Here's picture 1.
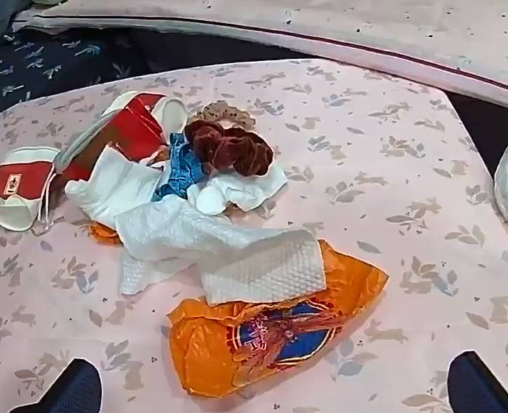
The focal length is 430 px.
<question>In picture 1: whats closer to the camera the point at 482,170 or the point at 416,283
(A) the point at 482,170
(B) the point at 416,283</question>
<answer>(B) the point at 416,283</answer>
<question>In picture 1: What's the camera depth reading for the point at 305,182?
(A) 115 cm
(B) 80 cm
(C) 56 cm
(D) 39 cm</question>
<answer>(D) 39 cm</answer>
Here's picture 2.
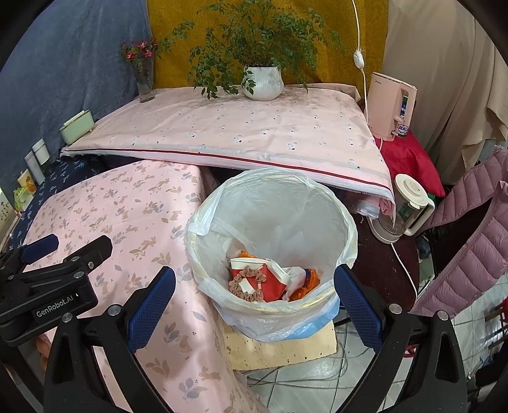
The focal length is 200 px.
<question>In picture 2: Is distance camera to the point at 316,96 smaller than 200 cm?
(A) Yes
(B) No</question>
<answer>(A) Yes</answer>
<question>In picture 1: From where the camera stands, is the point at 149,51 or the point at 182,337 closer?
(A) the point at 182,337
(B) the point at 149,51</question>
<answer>(A) the point at 182,337</answer>
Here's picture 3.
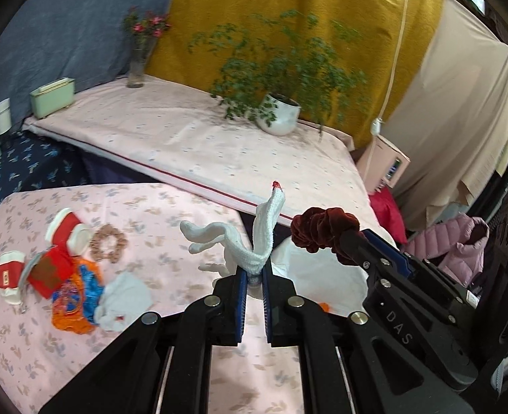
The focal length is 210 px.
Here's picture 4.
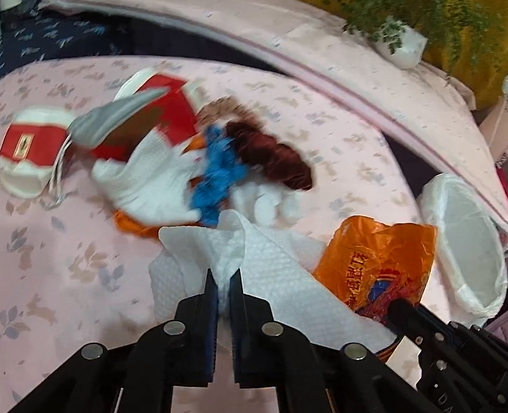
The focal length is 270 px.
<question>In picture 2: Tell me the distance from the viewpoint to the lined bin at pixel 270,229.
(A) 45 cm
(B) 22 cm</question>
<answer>(A) 45 cm</answer>
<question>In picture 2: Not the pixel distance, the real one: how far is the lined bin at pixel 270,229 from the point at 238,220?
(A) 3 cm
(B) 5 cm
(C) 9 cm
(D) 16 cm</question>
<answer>(C) 9 cm</answer>
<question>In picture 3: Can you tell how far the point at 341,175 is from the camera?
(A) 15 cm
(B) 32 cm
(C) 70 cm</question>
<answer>(C) 70 cm</answer>
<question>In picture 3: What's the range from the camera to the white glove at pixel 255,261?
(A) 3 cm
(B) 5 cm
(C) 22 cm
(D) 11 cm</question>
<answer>(D) 11 cm</answer>
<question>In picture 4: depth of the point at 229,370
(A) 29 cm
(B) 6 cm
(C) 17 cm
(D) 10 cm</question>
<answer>(C) 17 cm</answer>
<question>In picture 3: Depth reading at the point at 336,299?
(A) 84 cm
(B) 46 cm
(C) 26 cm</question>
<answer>(B) 46 cm</answer>
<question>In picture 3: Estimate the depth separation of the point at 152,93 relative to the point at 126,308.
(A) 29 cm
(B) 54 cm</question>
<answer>(B) 54 cm</answer>
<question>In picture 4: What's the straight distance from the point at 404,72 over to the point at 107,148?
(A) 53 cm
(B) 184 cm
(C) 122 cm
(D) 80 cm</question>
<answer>(D) 80 cm</answer>
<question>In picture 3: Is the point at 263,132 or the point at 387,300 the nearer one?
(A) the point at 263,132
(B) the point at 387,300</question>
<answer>(B) the point at 387,300</answer>
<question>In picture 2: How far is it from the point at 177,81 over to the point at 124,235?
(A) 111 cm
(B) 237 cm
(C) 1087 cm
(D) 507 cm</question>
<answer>(A) 111 cm</answer>
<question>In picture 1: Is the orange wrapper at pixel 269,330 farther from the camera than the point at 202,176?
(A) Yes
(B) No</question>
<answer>(B) No</answer>
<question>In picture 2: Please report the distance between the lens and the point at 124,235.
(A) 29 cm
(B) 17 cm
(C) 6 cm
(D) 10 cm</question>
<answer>(A) 29 cm</answer>
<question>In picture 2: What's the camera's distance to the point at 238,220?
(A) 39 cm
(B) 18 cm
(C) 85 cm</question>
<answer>(A) 39 cm</answer>
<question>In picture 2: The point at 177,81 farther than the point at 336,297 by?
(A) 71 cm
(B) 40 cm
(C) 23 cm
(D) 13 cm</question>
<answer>(A) 71 cm</answer>
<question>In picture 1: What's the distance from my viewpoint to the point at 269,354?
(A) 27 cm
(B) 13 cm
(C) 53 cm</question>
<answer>(A) 27 cm</answer>
